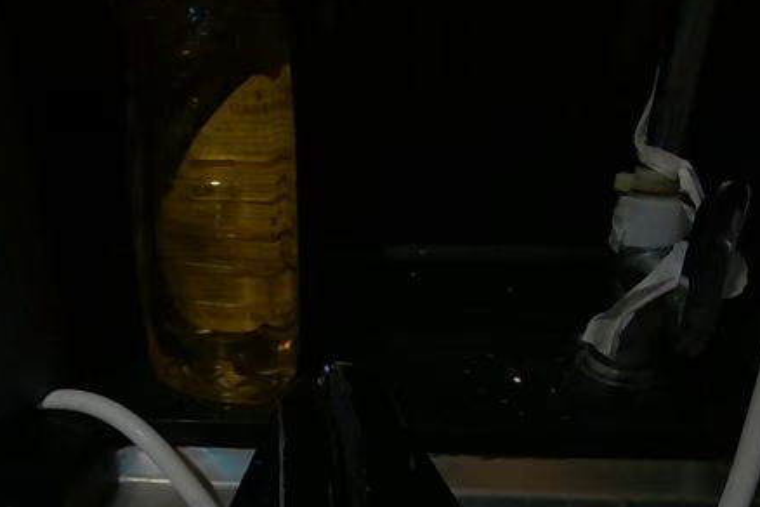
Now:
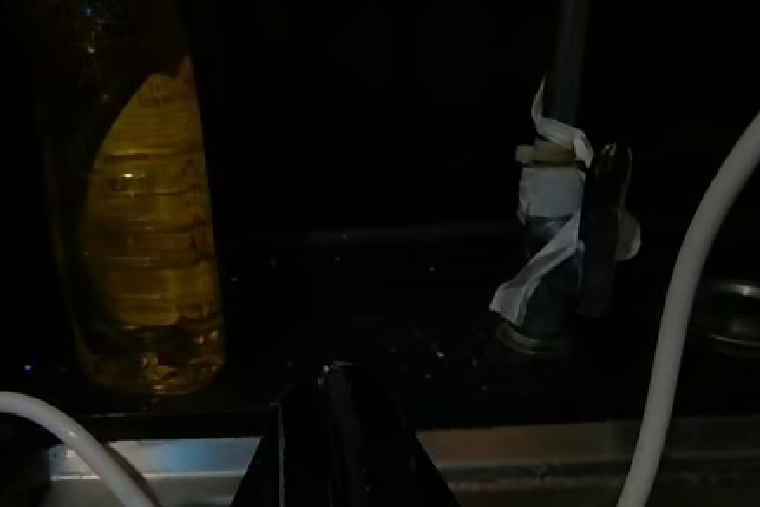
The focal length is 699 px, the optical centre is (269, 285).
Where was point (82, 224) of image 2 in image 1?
[164, 227]
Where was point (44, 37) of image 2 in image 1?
[143, 39]
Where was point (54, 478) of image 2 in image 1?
[122, 479]
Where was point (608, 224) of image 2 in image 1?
[713, 259]
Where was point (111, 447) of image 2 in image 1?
[182, 452]
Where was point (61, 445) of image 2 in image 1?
[132, 446]
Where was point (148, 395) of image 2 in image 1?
[219, 402]
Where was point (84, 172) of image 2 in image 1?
[170, 176]
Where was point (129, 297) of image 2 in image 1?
[205, 303]
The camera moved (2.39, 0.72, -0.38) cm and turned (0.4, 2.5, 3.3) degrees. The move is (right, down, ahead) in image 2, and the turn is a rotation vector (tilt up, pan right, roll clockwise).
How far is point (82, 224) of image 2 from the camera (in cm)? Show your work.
Match in image 1: (164, 227)
Lens distortion: small
With the camera's turn undone = (164, 227) rotated by (-0.4, -2.5, -3.3) degrees = (130, 239)
Parallax in x = 130 - 82 = 48 px
Pixels from centre = 130 - 269 = -139 px
Depth = (focal length * move right - pixels from centre * move ahead) / parallax = (699 * 2.39 - (-139) * (-0.38)) / 48 = (1670.61 - 52.82) / 48 = 1617.79 / 48 = 33.7 cm
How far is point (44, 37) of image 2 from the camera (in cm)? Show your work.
Match in image 1: (143, 39)
Lens distortion: small
With the camera's turn undone = (143, 39) rotated by (-0.4, -2.5, -3.3) degrees = (98, 51)
Parallax in x = 98 - 44 = 54 px
Pixels from centre = 98 - 269 = -171 px
Depth = (focal length * move right - pixels from centre * move ahead) / parallax = (699 * 2.39 - (-171) * (-0.38)) / 54 = (1670.61 - 64.98) / 54 = 1605.63 / 54 = 29.7 cm
